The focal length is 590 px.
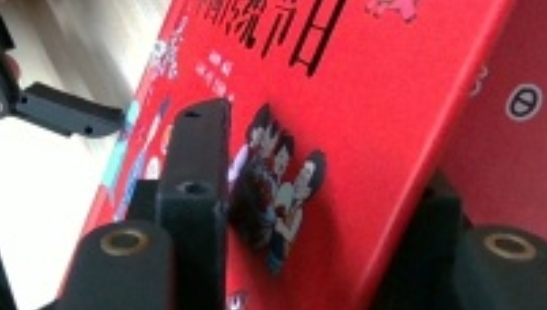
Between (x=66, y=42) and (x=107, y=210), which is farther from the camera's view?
(x=66, y=42)

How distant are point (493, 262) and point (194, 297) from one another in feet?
0.118

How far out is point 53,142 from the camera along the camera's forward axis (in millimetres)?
269

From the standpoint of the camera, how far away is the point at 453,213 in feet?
0.237

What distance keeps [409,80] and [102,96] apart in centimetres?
20.6

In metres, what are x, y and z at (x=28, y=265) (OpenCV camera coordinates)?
(-0.115, 0.052, 0.274)

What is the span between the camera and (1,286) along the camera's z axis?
387 mm

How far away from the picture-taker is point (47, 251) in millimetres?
266

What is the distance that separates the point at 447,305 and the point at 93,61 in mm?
219

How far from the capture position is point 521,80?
14.4 centimetres

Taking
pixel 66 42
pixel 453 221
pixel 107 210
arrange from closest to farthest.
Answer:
1. pixel 453 221
2. pixel 107 210
3. pixel 66 42

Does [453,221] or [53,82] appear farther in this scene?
[53,82]

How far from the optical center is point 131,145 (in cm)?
21.4

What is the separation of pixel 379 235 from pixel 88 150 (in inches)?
8.26

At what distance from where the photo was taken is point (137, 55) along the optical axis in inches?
9.57

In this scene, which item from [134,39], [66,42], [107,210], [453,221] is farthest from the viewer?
[66,42]

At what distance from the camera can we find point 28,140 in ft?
0.920

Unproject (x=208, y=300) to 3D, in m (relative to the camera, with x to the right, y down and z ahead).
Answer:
(-0.009, 0.018, 0.077)

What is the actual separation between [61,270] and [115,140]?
0.066 metres

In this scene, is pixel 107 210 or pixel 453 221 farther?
pixel 107 210

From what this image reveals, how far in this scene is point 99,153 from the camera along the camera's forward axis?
0.824ft

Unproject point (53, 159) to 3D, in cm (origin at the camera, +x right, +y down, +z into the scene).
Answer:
(-10.3, 0.2, 26.8)

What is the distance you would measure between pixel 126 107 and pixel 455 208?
0.193 meters
